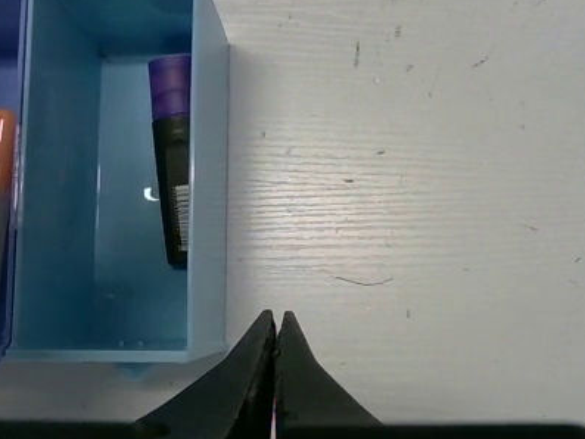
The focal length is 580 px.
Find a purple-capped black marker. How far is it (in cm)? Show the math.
Location: (168, 71)
Edge pixels: (170, 56), (170, 262)
Size in pixels = 262 − 56 = 206 px
Actual size ≈ 10.2 cm
Distance from the camera = focal length × actual size / size in pixels = 580 × 10.2 / 206 = 28.7 cm
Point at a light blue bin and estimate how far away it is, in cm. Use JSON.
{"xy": [99, 296], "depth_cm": 29.6}
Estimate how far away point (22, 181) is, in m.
0.234
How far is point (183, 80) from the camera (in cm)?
28.3
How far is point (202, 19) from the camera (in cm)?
24.1
